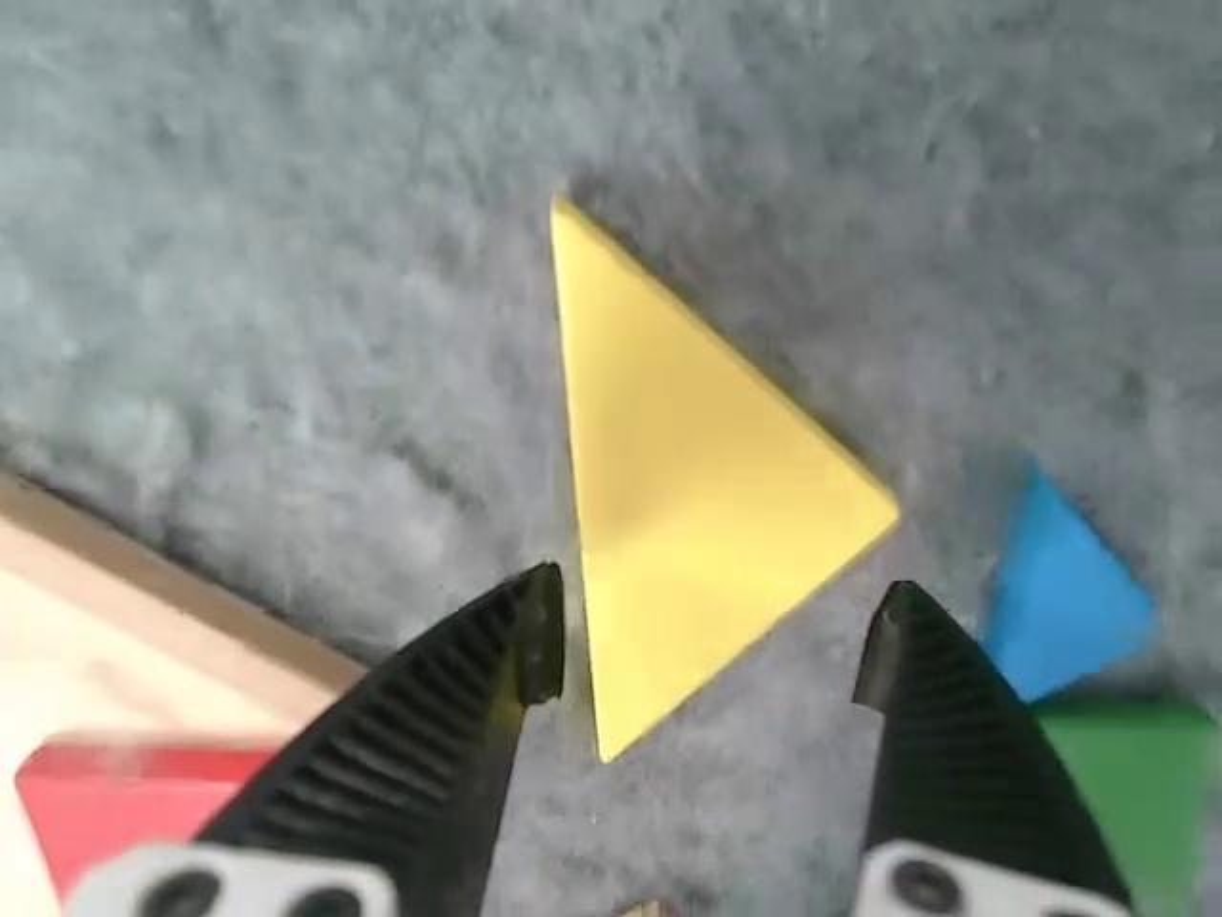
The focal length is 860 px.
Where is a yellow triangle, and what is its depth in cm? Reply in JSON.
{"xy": [722, 505], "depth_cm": 13.4}
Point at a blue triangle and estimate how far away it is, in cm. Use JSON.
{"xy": [1072, 612], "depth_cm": 13.7}
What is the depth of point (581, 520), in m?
0.14
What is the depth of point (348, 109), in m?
0.12
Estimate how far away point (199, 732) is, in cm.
15.8
